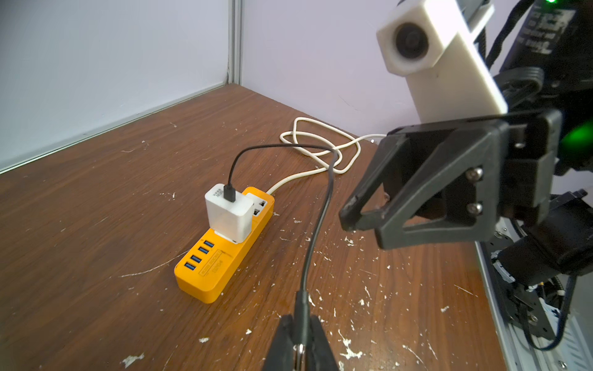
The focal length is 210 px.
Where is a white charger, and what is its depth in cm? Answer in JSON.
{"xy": [229, 215], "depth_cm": 23.1}
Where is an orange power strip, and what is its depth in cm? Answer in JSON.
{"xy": [221, 261], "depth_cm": 23.7}
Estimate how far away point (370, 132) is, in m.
0.600
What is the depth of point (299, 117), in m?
0.592
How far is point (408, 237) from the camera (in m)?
0.115
